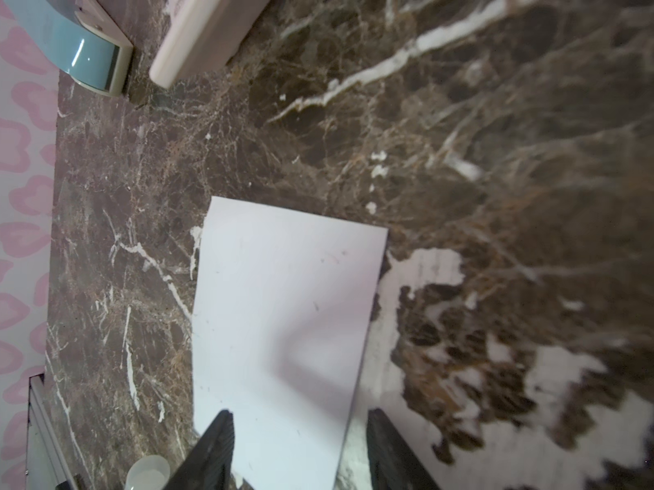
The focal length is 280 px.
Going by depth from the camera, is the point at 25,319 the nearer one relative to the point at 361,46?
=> No.
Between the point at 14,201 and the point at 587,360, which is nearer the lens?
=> Comparing the point at 587,360 and the point at 14,201, the smaller distance from the camera belongs to the point at 587,360.
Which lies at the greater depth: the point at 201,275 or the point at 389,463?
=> Ranking the point at 201,275 and the point at 389,463 by depth, the farther comes out as the point at 201,275.
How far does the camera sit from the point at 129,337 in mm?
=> The point at 129,337 is at a depth of 209 mm.
